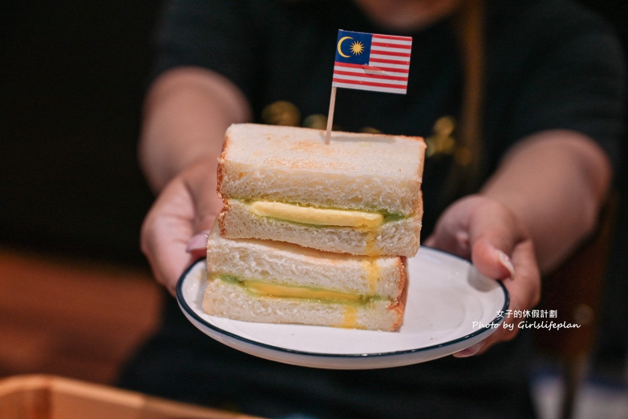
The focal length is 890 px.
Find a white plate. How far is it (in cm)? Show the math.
Pixel: (420, 337)
Opposite edges: (196, 327), (505, 309)
Size in pixels = √((505 − 196)² + (327 − 309)²) = 310 px
Physical size ≈ 15.4 cm
Distance = focal length × physical size / size in pixels = 890 × 15.4 / 310 = 44.2 cm
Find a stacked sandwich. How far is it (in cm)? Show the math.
Pixel: (314, 227)
Opposite edges: (208, 272), (419, 182)
Size in pixels = √((419 − 208)² + (272 − 182)²) = 229 px
Physical size ≈ 11.6 cm
Distance = focal length × physical size / size in pixels = 890 × 11.6 / 229 = 45.1 cm
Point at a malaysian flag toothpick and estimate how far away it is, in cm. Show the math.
Pixel: (369, 64)
Opposite edges: (331, 88), (410, 39)
Size in pixels = √((410 − 331)² + (88 − 39)²) = 93 px
Physical size ≈ 4.4 cm
Distance = focal length × physical size / size in pixels = 890 × 4.4 / 93 = 42.1 cm
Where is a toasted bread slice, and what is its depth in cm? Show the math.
Pixel: (323, 187)
Opposite edges: (218, 173), (421, 201)
Size in pixels = √((421 − 218)² + (201 − 173)²) = 205 px
Physical size ≈ 10.3 cm
Distance = focal length × physical size / size in pixels = 890 × 10.3 / 205 = 44.7 cm
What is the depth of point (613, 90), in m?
0.641
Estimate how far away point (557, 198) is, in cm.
59.7
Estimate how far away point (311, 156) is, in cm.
44.9
